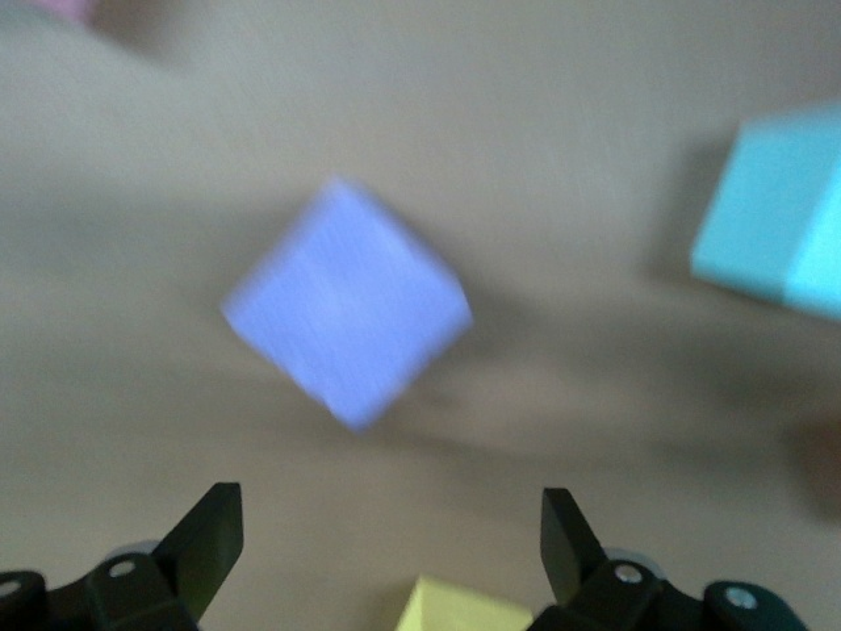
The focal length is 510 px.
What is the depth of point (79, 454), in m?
0.243
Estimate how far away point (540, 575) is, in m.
0.261
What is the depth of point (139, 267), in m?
0.220
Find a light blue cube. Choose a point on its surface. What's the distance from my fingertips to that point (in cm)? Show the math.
Where the fingertips would meet: at (392, 513), depth ≈ 16.4 cm
Light blue cube: at (769, 239), depth ≈ 17.1 cm
Forward = object depth - fingertip depth = 17.1 - 16.4 = 0.7 cm
Right of the fingertips ≈ 12.7 cm
Down from the fingertips ≈ -9.0 cm
Total distance = sqrt(forward^2 + right^2 + down^2) = sqrt(0.7^2 + 12.7^2 + (-9.0)^2) = 15.6 cm
